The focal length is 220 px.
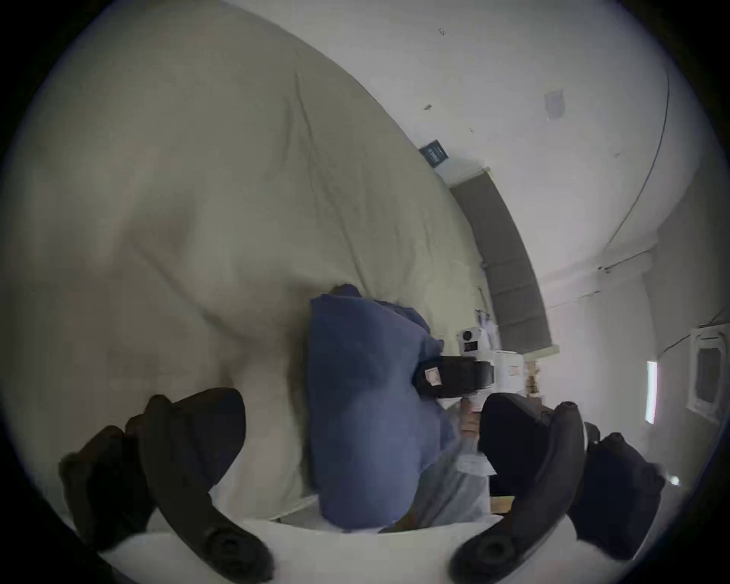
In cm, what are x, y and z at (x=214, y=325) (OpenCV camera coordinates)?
(-8.7, 1.9, 10.3)

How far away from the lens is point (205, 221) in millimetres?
108

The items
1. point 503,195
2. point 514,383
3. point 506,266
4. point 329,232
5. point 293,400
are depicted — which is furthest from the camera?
point 503,195

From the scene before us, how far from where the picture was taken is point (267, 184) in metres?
0.155

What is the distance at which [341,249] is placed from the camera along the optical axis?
211 mm

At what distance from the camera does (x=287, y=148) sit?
183 mm

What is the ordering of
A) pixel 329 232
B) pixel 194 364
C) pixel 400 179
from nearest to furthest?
pixel 194 364 < pixel 329 232 < pixel 400 179

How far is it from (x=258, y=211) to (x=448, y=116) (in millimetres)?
1239

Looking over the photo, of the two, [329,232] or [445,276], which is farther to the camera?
[445,276]

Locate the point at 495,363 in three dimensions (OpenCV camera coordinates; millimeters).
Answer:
(179, 97, 252)

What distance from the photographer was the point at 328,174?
22.7cm

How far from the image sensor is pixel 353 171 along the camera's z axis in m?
0.278

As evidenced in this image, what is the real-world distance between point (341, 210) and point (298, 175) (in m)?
0.064

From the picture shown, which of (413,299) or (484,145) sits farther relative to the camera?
(484,145)

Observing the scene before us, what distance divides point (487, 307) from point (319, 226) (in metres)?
0.946

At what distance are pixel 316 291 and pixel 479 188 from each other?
1.396 metres

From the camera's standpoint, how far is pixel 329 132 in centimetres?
25.9

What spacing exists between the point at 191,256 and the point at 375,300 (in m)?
0.175

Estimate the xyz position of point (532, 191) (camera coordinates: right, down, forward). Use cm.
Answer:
(141.5, -85.9, 133.1)

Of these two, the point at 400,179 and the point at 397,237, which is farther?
the point at 400,179

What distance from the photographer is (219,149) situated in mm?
121

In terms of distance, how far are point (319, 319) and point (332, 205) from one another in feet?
0.432

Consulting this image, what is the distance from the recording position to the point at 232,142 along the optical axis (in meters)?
0.131
